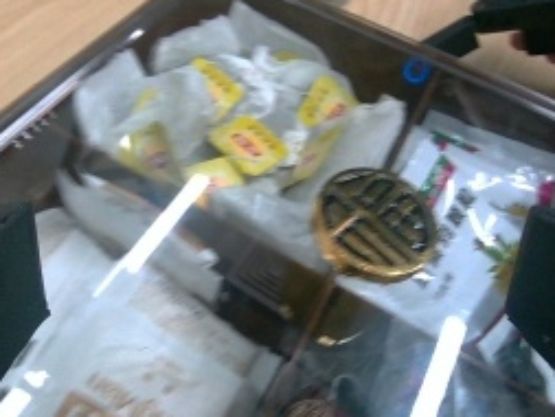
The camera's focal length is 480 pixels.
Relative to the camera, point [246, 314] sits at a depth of 164mm.
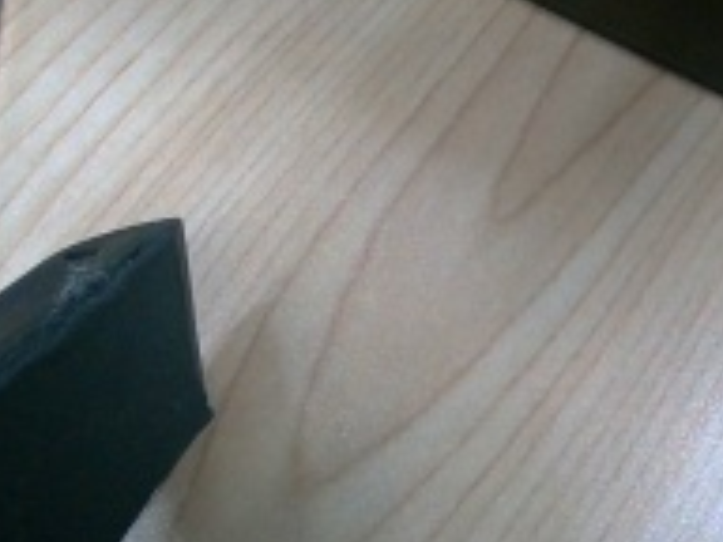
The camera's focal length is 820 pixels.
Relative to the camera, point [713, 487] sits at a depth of 87mm.
